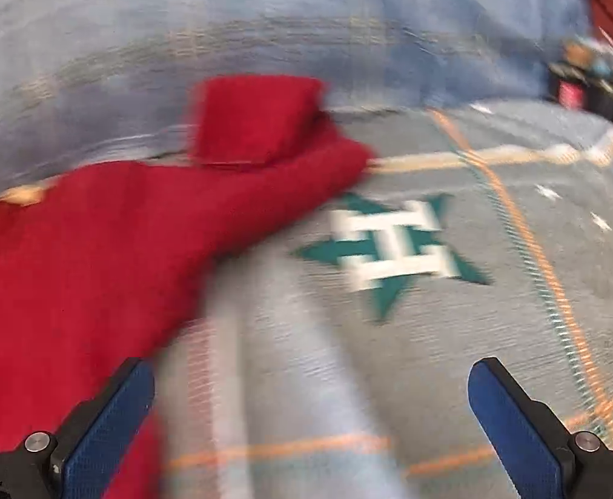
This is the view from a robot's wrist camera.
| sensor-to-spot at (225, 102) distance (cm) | 27.4 |
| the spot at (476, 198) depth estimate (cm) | 22.9 |
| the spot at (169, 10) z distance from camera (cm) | 26.6 |
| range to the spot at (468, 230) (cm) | 21.2 |
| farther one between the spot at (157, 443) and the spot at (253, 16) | spot at (253, 16) |
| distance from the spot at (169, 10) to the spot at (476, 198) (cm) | 29.8 |
